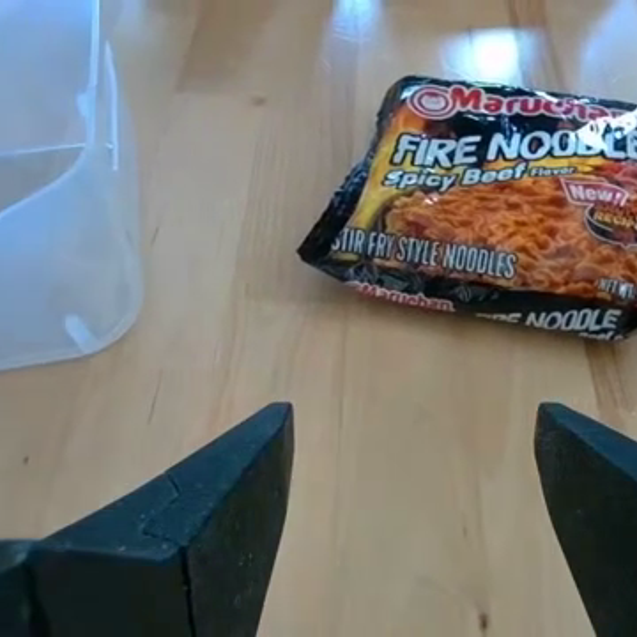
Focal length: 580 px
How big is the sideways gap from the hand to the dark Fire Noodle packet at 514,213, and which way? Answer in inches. Right: 1.9 inches.
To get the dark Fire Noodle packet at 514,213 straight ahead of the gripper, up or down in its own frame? Up.
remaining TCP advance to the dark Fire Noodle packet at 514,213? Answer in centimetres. 12.1 centimetres.
